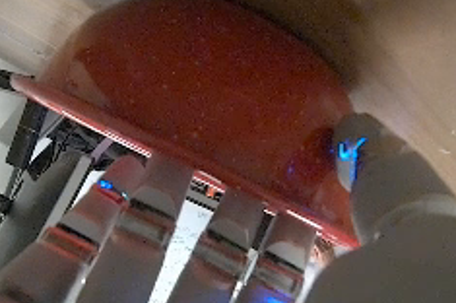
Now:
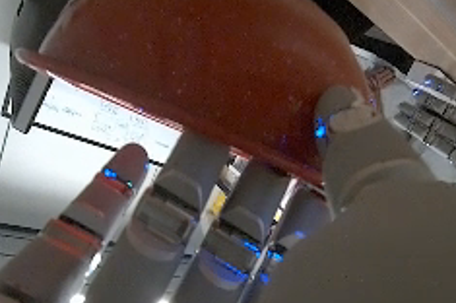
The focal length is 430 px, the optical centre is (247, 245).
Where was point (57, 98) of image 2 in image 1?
hidden
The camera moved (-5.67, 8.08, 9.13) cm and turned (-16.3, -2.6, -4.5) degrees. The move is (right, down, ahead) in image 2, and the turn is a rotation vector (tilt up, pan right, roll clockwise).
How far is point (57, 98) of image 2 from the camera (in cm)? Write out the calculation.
In image 1: hidden, so can't triangulate
Estimated depth ≈ 209.8 cm
